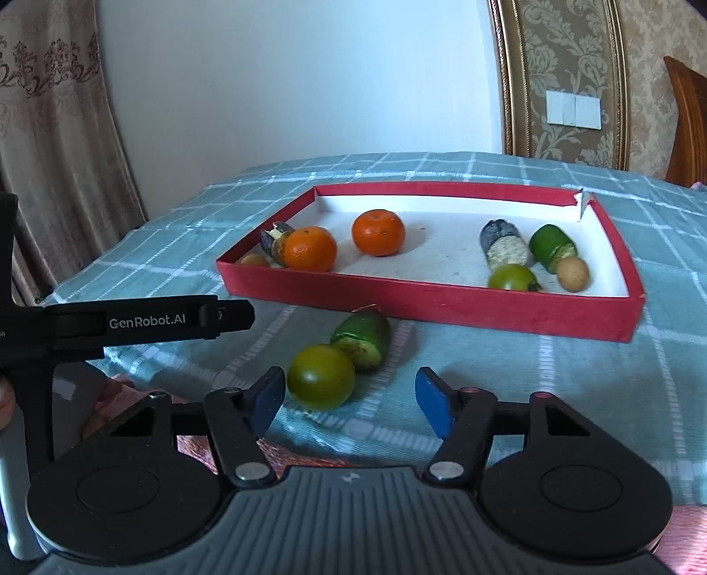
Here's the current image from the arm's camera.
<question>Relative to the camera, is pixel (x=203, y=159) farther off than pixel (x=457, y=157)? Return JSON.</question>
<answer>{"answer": true}</answer>
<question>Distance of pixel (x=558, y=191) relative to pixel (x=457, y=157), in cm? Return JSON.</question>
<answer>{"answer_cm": 30.6}</answer>
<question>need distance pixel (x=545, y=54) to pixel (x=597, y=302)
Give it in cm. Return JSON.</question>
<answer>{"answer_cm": 78.9}</answer>
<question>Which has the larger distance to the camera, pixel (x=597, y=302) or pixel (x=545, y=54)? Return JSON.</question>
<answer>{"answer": "pixel (x=545, y=54)"}</answer>
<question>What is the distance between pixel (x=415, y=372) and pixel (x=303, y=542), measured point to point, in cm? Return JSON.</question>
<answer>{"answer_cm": 14.2}</answer>
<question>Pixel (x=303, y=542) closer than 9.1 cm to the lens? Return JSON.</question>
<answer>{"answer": true}</answer>
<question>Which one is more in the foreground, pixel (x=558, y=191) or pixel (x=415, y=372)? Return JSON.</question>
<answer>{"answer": "pixel (x=415, y=372)"}</answer>
